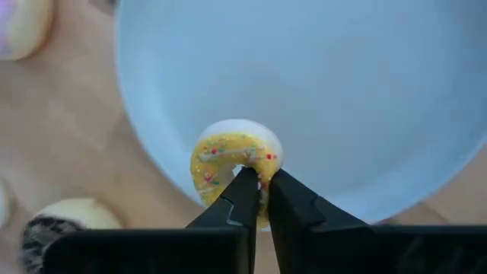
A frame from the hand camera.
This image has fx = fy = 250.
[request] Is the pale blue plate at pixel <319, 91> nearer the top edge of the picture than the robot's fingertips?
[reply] Yes.
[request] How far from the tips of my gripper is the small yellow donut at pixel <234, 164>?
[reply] Around 0.019 m.
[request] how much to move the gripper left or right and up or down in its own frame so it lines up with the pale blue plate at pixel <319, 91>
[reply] 0.033 m to the right, 0.030 m up.
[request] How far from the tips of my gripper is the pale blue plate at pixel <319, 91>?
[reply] Around 0.064 m.
